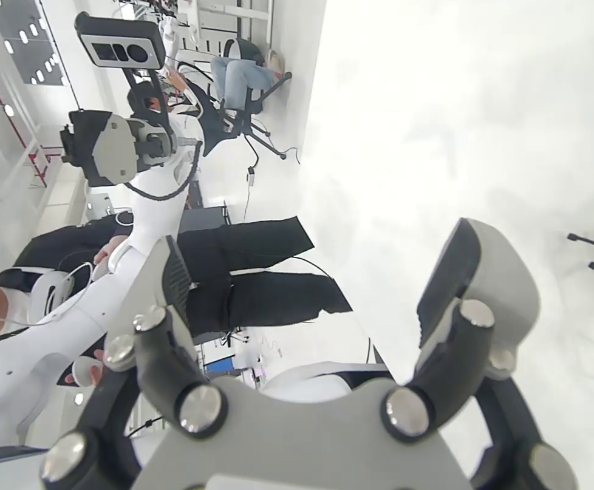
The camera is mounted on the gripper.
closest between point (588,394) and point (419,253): Point (588,394).
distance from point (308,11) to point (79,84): 564.5 centimeters.
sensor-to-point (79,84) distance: 501.8 centimeters.
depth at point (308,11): 160.5 centimeters.
